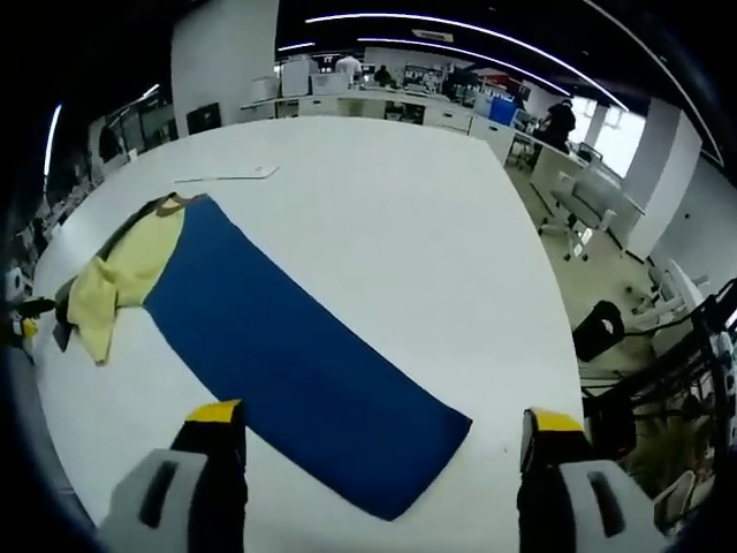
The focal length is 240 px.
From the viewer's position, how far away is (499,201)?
1.159 feet

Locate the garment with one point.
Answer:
(115, 277)

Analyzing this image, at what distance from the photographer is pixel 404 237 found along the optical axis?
0.26 meters

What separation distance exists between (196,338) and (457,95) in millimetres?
5813

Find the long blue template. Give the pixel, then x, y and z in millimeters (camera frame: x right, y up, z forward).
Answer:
(299,357), at (-55, -43, 159)

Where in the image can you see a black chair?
(598, 328)

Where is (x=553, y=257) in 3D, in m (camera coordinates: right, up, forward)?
(1.435, 0.317, 1.633)

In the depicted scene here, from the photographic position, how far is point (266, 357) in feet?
0.51

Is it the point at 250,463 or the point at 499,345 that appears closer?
the point at 250,463

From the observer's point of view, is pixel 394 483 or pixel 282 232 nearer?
pixel 394 483

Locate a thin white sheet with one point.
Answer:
(225, 176)

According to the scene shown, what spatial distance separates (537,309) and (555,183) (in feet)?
9.14

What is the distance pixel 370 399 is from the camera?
0.480 feet

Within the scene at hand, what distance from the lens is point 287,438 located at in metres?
0.12

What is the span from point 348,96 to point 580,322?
8.530ft

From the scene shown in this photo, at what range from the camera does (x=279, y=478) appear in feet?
0.35

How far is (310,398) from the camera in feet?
0.47

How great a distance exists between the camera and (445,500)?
106 mm

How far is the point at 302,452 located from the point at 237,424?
6.0 centimetres

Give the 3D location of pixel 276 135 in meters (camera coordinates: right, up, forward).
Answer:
(-0.297, 0.462, 0.544)

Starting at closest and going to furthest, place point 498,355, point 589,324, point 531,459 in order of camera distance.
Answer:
point 531,459, point 498,355, point 589,324
